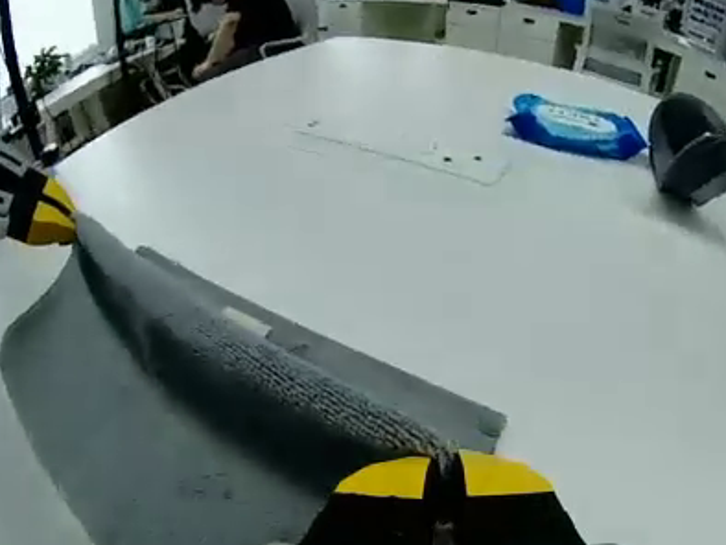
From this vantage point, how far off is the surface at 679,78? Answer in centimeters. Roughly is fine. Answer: Approximately 151 centimeters.
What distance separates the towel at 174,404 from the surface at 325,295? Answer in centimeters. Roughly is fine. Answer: Approximately 12 centimeters.
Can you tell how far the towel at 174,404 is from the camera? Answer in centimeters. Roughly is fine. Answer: Approximately 20 centimeters.
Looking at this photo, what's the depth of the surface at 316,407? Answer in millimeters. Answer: Approximately 134 millimeters.
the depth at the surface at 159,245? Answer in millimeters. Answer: Approximately 326 millimeters.
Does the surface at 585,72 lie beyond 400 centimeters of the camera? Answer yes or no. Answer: No.
